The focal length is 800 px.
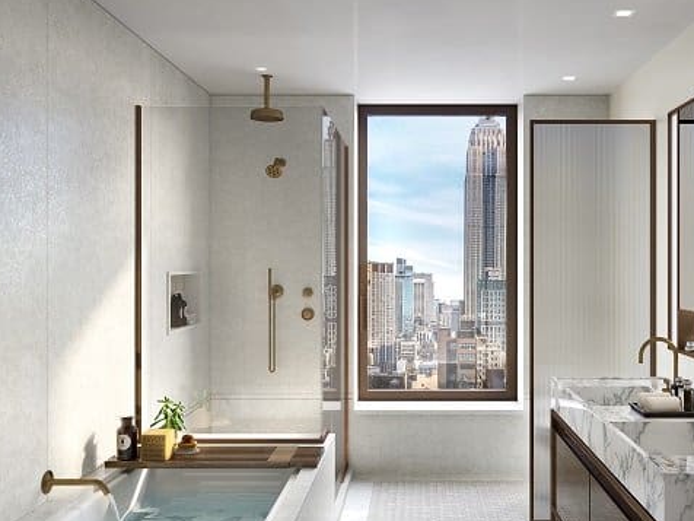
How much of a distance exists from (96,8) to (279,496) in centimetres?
229

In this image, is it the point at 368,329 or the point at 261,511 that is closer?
the point at 261,511

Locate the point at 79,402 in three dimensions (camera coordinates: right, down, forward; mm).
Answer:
(-1120, 596, 3479)

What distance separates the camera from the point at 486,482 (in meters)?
5.32

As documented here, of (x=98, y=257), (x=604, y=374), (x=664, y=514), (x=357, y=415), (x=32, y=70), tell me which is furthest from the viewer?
(x=357, y=415)

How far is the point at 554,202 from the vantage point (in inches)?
173

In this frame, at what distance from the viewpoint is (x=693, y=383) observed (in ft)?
12.5

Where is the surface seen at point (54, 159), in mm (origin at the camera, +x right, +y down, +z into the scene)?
(-1145, -396, 3262)

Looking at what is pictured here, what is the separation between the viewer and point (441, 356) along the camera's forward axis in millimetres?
5727

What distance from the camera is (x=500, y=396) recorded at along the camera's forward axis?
5685 millimetres

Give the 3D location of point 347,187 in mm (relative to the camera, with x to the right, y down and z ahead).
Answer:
(9, -468, 5145)

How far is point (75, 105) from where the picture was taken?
345 centimetres

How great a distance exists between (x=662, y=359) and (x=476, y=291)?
1.63m

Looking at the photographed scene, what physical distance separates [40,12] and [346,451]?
3.33m

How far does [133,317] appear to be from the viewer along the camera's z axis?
4.05 m

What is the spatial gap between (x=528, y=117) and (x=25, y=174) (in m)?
3.42

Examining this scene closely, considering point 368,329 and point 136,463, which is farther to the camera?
point 368,329

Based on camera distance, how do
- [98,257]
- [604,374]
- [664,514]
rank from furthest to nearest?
[604,374] → [98,257] → [664,514]

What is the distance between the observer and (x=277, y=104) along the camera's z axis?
5.48m

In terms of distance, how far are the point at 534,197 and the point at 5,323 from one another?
275cm

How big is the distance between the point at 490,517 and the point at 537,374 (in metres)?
0.89

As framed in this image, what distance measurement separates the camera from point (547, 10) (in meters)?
3.57
